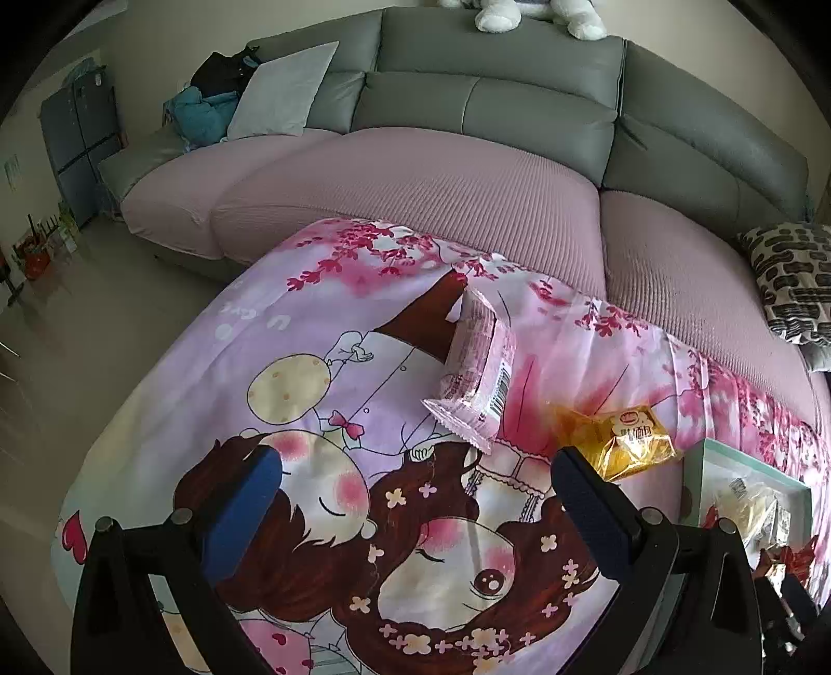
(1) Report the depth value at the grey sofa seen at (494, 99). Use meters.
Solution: 0.618 m
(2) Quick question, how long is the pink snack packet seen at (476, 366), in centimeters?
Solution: 8.5 cm
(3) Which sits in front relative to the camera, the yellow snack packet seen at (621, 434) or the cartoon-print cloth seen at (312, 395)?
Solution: The yellow snack packet
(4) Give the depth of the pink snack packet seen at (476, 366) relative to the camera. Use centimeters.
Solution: 19.9 cm
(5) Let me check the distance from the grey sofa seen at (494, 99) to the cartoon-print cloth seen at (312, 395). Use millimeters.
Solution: 862 mm
